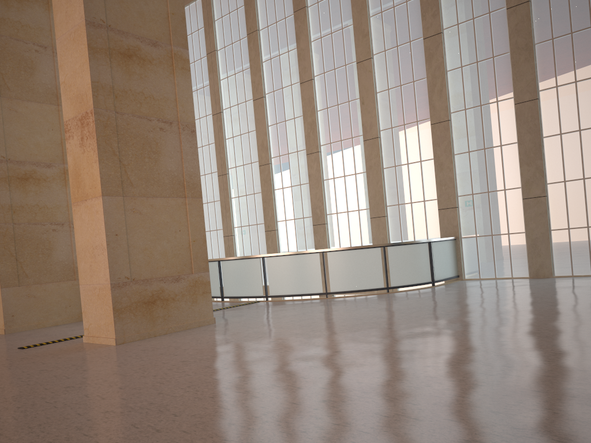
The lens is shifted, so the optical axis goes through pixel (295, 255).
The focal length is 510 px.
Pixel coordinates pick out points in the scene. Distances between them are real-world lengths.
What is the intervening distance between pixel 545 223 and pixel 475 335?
36.2 ft

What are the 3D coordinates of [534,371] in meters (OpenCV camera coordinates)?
(3.12, 1.52, 6.66)

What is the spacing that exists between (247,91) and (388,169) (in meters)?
9.83

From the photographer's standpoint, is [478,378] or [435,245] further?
[435,245]

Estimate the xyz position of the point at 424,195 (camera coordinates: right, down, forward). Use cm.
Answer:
(542, -249, 2147)

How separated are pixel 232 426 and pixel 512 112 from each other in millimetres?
17555

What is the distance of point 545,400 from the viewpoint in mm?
5522

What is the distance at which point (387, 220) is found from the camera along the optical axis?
22.7 metres

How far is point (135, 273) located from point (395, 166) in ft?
44.1

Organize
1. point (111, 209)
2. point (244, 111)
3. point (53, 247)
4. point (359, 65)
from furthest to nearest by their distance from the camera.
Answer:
point (244, 111) > point (359, 65) > point (53, 247) > point (111, 209)

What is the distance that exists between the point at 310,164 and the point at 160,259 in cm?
1344

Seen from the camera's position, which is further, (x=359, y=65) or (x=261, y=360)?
(x=359, y=65)

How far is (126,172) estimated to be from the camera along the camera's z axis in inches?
493

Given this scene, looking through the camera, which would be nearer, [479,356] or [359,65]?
[479,356]

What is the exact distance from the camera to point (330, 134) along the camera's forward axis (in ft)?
79.8

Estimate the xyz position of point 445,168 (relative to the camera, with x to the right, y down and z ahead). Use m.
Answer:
(6.08, -3.51, 20.65)

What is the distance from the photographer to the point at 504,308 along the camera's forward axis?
479 inches

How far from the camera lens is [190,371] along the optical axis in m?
8.49

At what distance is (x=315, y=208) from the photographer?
25.0m

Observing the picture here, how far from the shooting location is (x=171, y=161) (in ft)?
44.5

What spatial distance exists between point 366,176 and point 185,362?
15.7m

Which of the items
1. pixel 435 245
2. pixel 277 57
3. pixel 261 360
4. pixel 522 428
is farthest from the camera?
pixel 277 57

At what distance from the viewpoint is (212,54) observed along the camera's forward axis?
29.0 m
